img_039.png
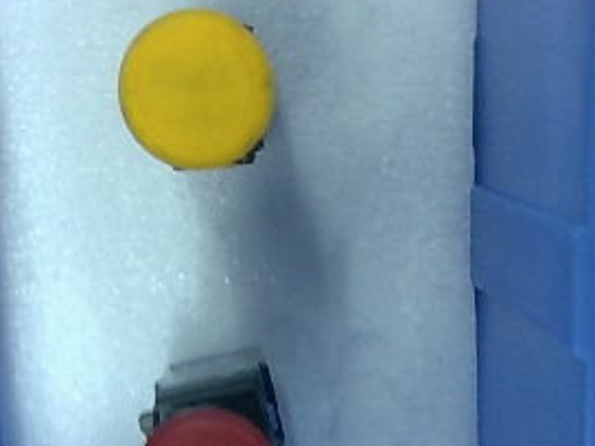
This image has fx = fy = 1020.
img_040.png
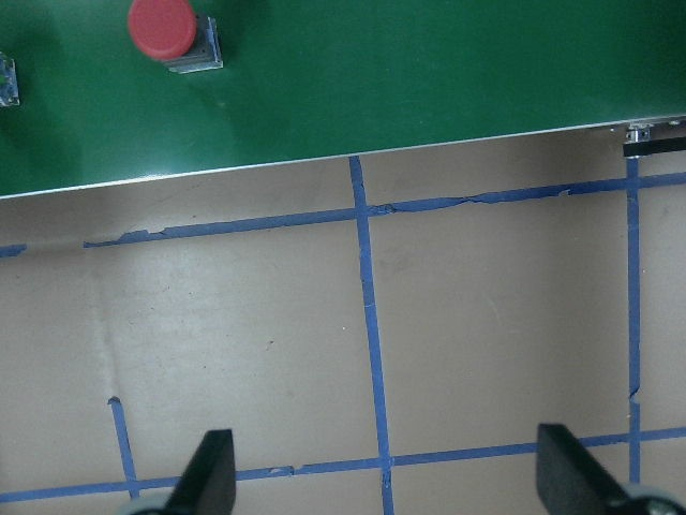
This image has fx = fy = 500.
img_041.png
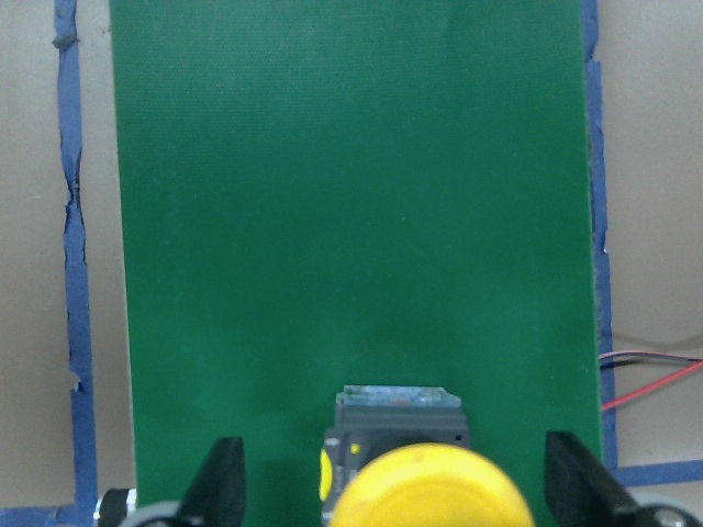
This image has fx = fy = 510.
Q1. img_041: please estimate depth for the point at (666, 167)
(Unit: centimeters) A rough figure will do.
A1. 24

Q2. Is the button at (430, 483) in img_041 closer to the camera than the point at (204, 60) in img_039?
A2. yes

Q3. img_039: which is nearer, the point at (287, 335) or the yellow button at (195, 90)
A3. yellow button at (195, 90)

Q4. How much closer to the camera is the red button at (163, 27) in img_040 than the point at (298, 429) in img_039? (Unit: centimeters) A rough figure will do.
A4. 5

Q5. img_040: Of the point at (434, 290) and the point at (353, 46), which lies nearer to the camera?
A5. point at (353, 46)

